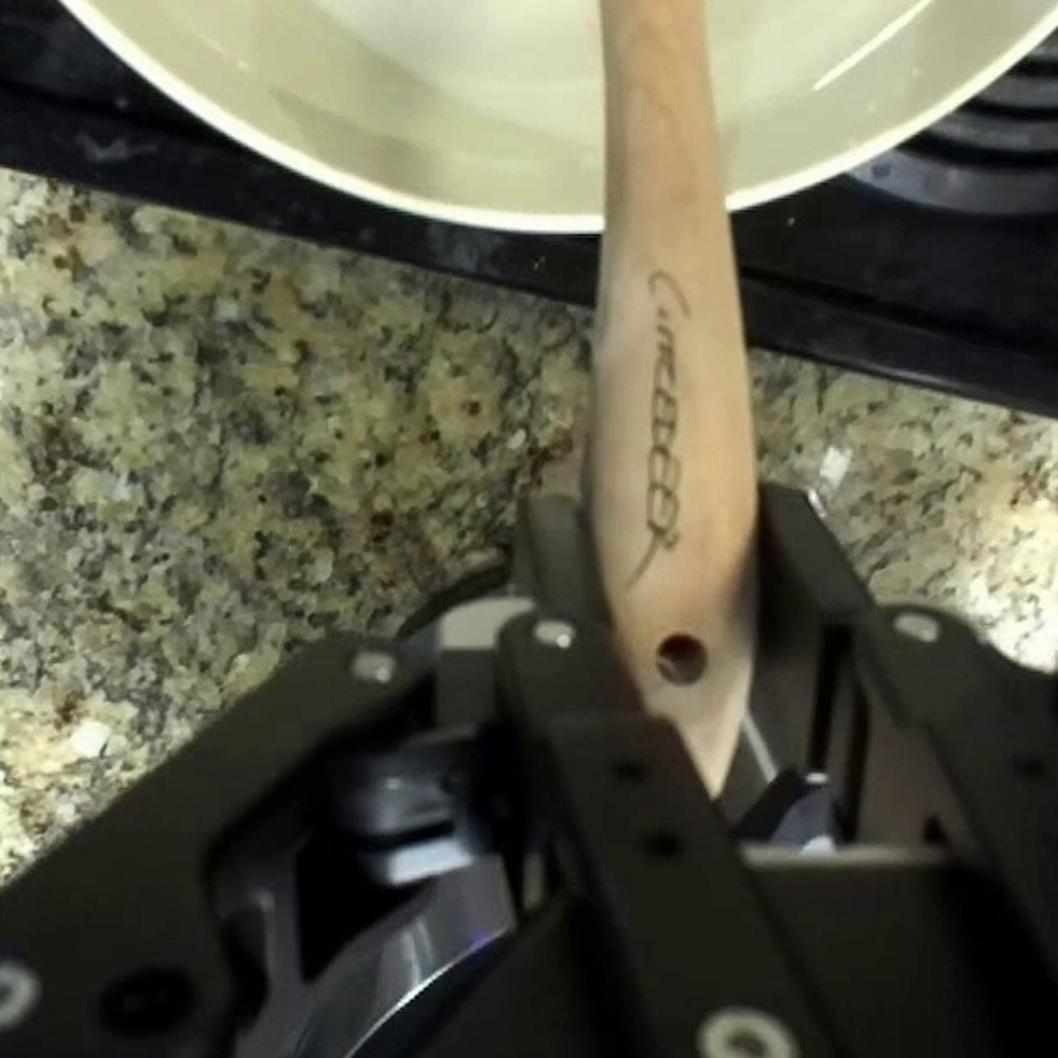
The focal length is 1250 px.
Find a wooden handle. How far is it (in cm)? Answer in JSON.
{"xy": [670, 467], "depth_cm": 15.9}
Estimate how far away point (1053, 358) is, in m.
0.373
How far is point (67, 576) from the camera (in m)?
0.430
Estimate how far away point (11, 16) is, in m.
0.306
